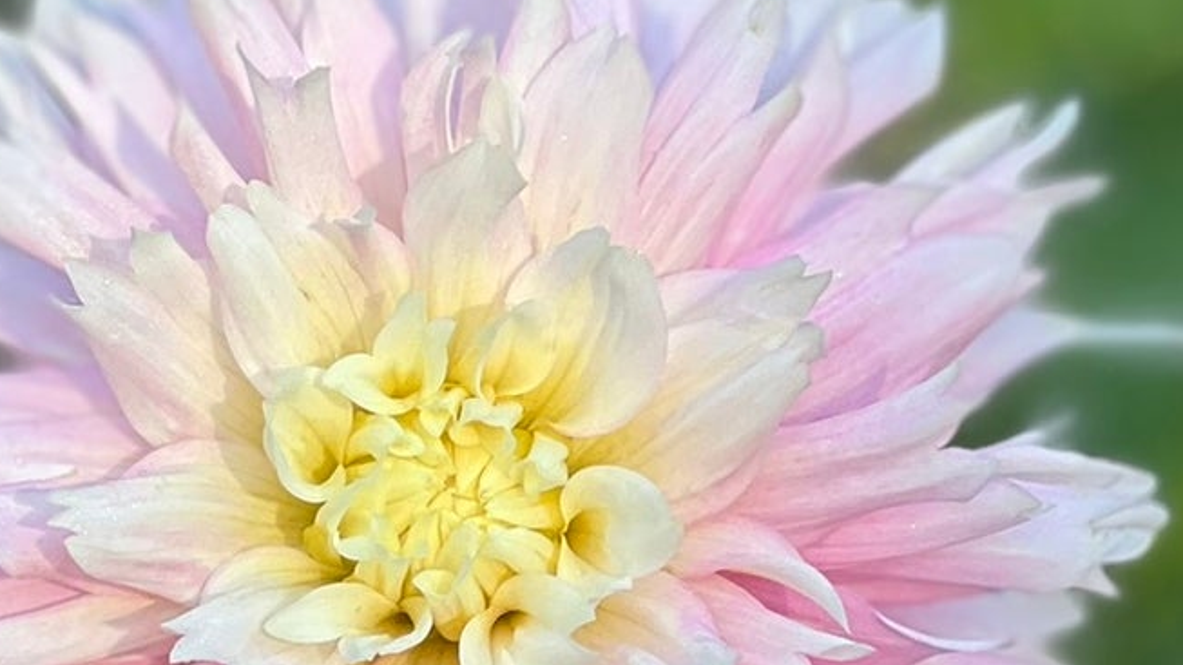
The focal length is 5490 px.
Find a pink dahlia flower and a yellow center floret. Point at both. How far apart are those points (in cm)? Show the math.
Pink dahlia flower: at (453, 553), depth ≈ 42.7 cm
Yellow center floret: at (457, 501), depth ≈ 43.1 cm
Gap in the image plane ≈ 0.4 cm
Depth gap = 43.1 - 42.7 = 0.4 cm
Total distance = √(gap in the image plane² + depth gap²) = √(0.4² + 0.4²) = 0.6 cm
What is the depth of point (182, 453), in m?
0.428
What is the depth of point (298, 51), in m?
0.433
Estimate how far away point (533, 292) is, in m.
0.426
